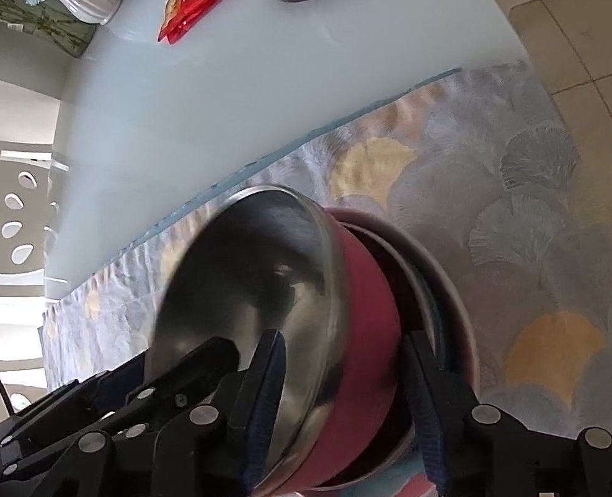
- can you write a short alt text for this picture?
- a black robotic gripper holds a metal-lined bowl over a patterned cloth on a table.
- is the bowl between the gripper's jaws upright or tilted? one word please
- tilted
- Give me the range from the camera to the spot at (x=178, y=141).
- roughly 13.8 inches
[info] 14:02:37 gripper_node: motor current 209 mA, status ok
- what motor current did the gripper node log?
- it logged a motor current of 209 mA.
- For the log: distance between the red bowl @ (x=366, y=321) and the spot at (x=145, y=108)?
- roughly 16.1 inches
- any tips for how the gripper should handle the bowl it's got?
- keep a firm grip on the rim and lift it slowly so the smooth metal doesn't slip.
- Compute the depth of the red bowl @ (x=366, y=321) in camera coordinates.
- roughly 4.1 inches
- Depth of the spot at (x=584, y=263) from the viewer?
- roughly 5.9 inches
